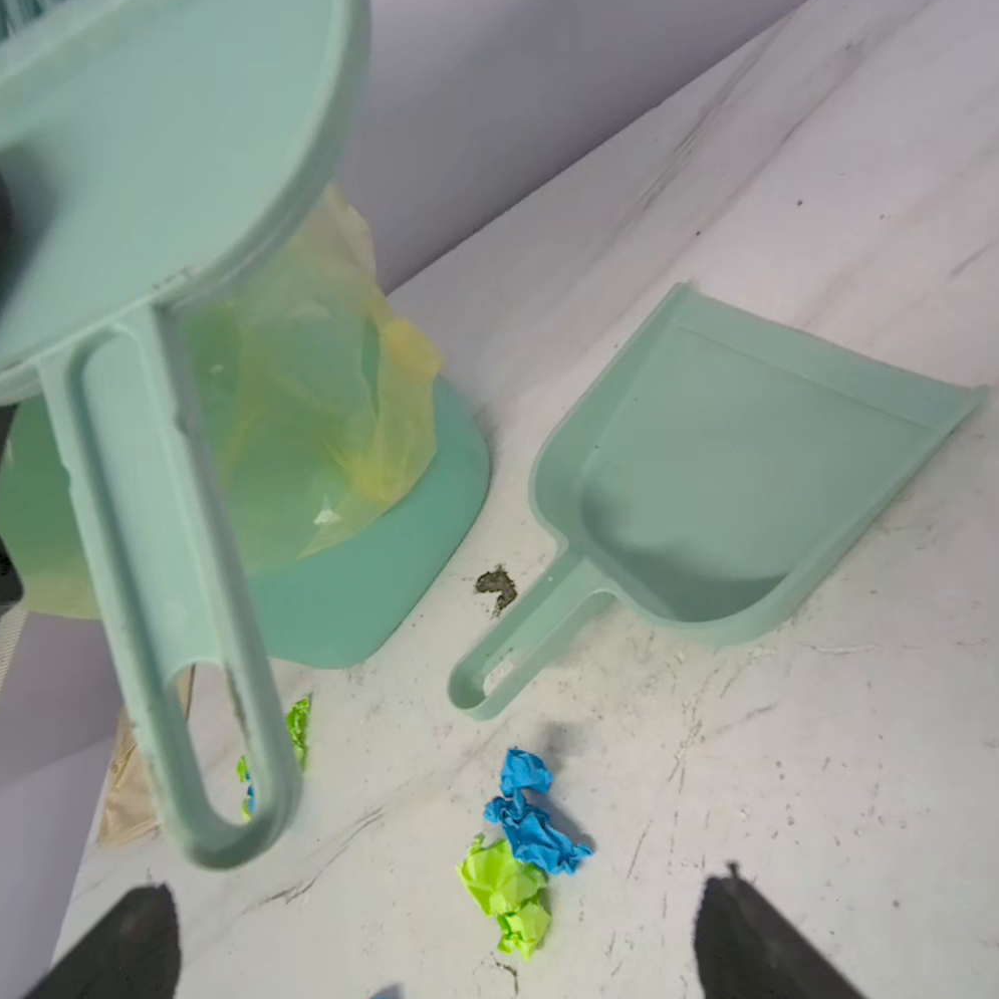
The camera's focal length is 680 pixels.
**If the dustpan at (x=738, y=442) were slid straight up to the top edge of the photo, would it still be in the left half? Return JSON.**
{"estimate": "no"}

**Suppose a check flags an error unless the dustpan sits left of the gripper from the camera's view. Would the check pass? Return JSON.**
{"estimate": "no"}

